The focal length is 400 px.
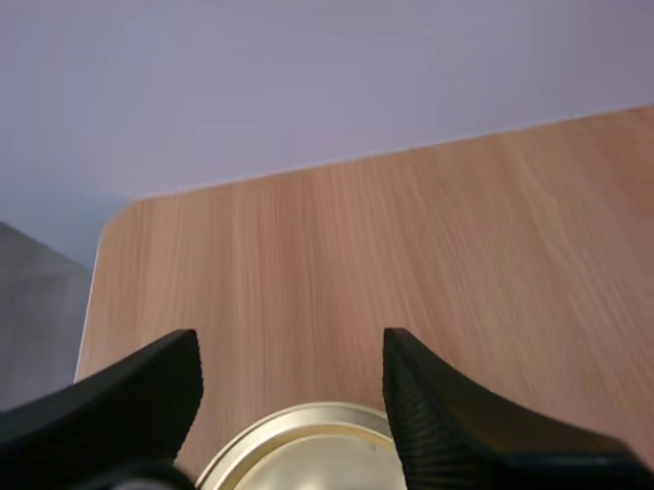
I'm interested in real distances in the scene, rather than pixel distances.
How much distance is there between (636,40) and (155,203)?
1.518 feet

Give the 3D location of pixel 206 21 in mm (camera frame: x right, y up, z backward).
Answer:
(-81, 142, -251)

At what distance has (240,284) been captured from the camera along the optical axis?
1.205 ft

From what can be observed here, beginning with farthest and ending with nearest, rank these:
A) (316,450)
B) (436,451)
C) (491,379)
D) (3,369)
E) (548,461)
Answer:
(3,369)
(491,379)
(316,450)
(436,451)
(548,461)

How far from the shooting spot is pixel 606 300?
31.1cm

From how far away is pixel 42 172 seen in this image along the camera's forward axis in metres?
0.347

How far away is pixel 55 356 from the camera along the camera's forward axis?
3.788 ft

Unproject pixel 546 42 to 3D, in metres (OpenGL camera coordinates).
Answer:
(0.164, 0.157, -0.305)

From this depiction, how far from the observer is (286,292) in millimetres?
356

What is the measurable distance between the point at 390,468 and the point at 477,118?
303mm

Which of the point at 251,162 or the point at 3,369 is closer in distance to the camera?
the point at 251,162

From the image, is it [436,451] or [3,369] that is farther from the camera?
[3,369]

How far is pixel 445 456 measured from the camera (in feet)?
0.220

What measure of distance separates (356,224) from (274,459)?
0.212 meters

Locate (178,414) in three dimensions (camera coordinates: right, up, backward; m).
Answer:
(-0.041, -0.045, -0.103)

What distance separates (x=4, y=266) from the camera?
4.438 feet

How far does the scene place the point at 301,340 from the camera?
334 mm

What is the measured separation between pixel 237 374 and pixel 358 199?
194 mm

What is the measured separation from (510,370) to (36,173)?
16.90 inches

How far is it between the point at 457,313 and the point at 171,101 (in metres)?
0.280

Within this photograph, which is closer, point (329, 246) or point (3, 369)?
point (329, 246)

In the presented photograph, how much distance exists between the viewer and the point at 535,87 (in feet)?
1.134

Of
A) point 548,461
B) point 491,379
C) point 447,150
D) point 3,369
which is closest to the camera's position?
point 548,461
